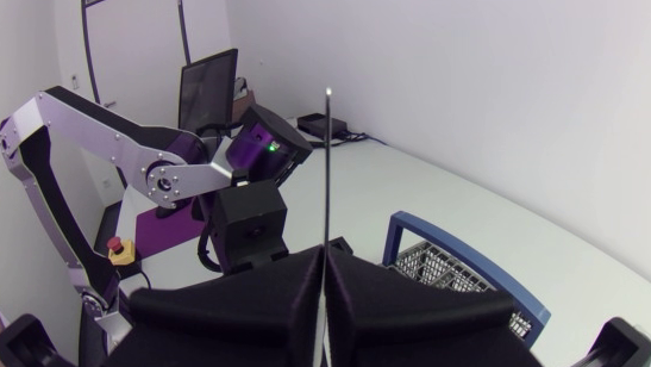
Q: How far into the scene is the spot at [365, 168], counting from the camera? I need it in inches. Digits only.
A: 33.7
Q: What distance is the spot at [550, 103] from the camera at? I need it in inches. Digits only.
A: 17.5
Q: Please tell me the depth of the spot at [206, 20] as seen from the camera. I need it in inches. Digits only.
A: 83.8
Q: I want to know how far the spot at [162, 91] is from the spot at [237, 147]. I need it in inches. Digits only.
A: 101.8
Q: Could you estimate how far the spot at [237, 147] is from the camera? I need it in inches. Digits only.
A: 9.2
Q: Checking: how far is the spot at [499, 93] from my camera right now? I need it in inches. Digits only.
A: 22.1
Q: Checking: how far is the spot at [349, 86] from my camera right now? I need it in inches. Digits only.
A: 42.5
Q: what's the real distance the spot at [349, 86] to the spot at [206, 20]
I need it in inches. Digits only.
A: 80.1
